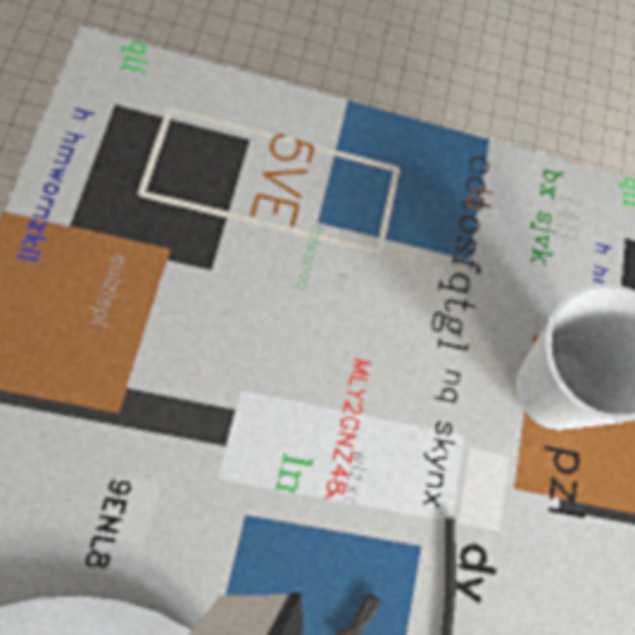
The nearer to the camera, of the spot at (258, 70) and the cup at (598, 360), is the cup at (598, 360).
The nearer to the camera, of the spot at (503, 86) and the spot at (89, 419), is the spot at (89, 419).
The nearer to the camera, of the spot at (541, 122) and the spot at (438, 400), is the spot at (438, 400).
